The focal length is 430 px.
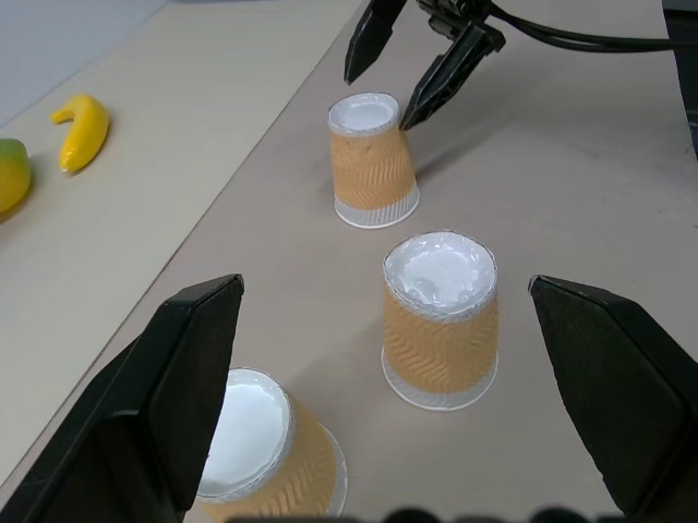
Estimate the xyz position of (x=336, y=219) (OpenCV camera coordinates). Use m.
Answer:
(-0.010, -0.036, 0.351)

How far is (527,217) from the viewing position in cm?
31.8

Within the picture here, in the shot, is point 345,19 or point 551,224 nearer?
point 551,224

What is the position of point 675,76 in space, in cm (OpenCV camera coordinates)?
(31.0, -17.8, 40.3)

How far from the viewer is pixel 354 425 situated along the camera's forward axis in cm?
24.0

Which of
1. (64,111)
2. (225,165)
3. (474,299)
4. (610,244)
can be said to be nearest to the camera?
(474,299)

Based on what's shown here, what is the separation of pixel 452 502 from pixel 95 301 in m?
0.296

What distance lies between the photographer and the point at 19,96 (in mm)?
594

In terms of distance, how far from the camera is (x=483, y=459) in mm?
217

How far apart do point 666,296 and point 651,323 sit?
23.5 cm

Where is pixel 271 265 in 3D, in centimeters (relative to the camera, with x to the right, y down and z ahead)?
(-5.9, 0.1, 33.0)

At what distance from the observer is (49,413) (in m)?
0.279

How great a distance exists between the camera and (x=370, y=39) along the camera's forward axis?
0.334m

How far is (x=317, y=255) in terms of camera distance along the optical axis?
1.078 ft

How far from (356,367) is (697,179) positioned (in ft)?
0.960

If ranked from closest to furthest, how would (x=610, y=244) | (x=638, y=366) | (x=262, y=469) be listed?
1. (x=638, y=366)
2. (x=262, y=469)
3. (x=610, y=244)

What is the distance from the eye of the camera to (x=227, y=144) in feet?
1.489

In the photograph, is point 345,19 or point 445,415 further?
point 345,19

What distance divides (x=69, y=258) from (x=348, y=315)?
266 mm

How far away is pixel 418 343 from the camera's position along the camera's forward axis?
20.1cm

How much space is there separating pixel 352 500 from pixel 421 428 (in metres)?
0.051

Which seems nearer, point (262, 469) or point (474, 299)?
point (262, 469)

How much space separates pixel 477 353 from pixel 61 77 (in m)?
0.738
